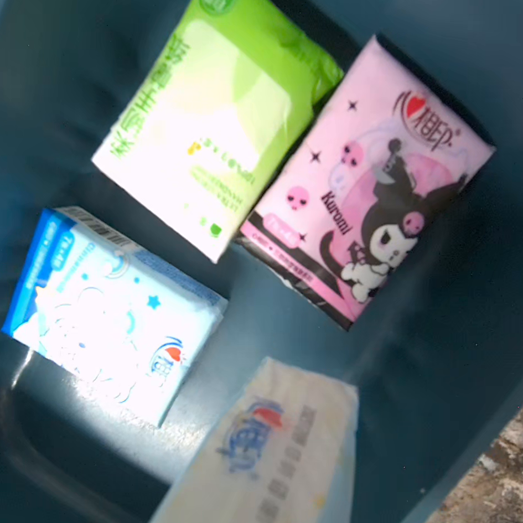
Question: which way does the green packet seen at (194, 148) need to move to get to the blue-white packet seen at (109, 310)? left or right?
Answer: Left

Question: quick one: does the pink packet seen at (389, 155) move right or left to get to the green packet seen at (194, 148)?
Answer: Left

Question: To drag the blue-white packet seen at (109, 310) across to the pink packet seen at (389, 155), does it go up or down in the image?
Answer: Up

